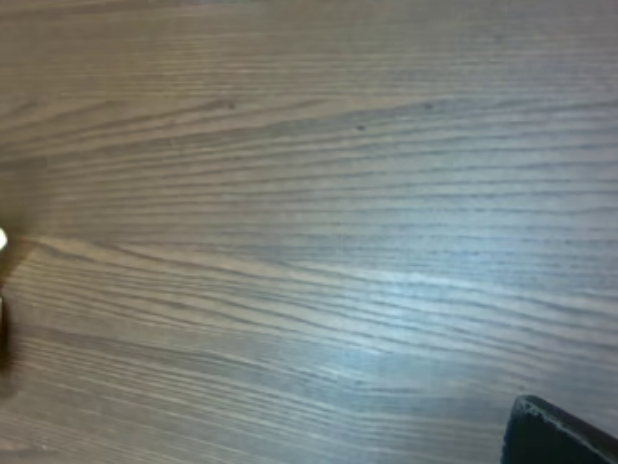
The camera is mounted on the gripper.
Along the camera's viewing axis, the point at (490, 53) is 41.4 cm out.
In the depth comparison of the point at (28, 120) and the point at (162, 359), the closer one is the point at (162, 359).
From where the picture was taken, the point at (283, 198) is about 42.6 cm away.
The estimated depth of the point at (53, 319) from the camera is 44.9 cm.
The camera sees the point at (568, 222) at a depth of 38.6 cm.
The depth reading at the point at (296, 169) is 42.8 cm.
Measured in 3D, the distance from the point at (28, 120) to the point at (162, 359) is 24.8 cm.
